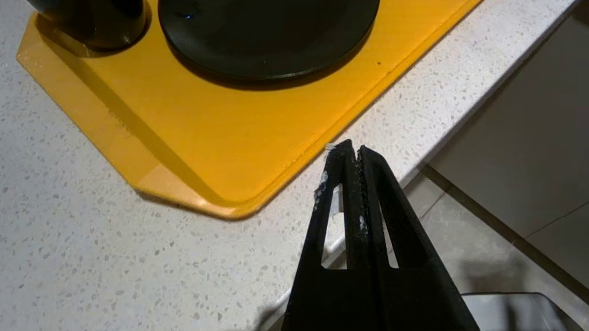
Input: Which has the larger distance to the camera, pixel (544, 255) or pixel (191, 276)? Return JSON.
Output: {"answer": "pixel (544, 255)"}
Input: Which has the larger distance to the camera, pixel (114, 23) or pixel (480, 227)? Return JSON.
Output: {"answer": "pixel (480, 227)"}
Input: Which has the larger distance to the camera, pixel (11, 320) or pixel (544, 274)? Return JSON.
Output: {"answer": "pixel (544, 274)"}
